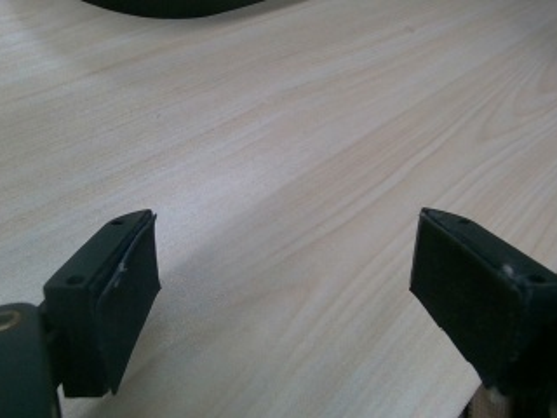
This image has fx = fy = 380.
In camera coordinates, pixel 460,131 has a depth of 21.6cm.
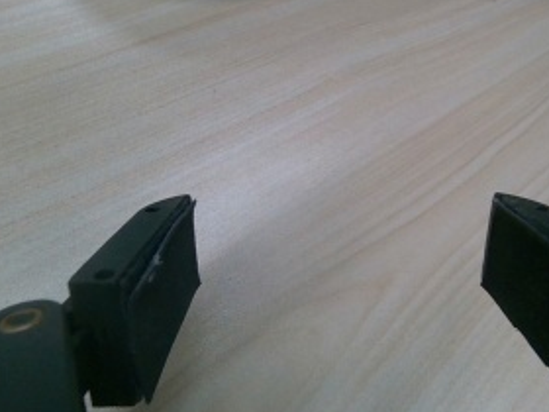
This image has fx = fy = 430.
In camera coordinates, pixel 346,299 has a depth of 13.9cm.
